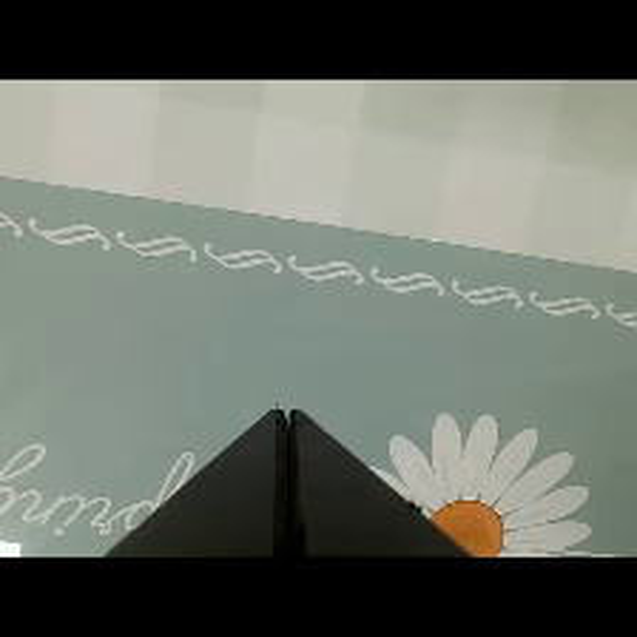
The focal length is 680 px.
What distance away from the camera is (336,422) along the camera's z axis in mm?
301

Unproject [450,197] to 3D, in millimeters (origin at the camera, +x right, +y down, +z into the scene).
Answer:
(64, -55, 283)

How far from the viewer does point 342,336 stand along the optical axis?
293 mm

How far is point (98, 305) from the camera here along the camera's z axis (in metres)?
0.28

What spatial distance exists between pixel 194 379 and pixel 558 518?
181mm

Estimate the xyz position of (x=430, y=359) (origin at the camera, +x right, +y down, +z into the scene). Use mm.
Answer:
(58, 13, 298)

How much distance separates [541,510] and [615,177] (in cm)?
15.3

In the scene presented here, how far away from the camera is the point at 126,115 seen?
0.876 ft

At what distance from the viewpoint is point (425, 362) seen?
11.74 inches

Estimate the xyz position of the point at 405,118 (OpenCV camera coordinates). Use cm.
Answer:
(4.4, -8.5, 27.5)

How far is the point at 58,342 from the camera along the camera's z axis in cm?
28.4

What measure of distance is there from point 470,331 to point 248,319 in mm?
96

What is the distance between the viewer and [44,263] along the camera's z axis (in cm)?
27.6

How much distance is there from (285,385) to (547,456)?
125 mm

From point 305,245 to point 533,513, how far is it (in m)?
0.16

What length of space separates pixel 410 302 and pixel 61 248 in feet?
0.48

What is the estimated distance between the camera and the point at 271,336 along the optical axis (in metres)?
0.29

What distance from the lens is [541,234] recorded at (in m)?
0.29
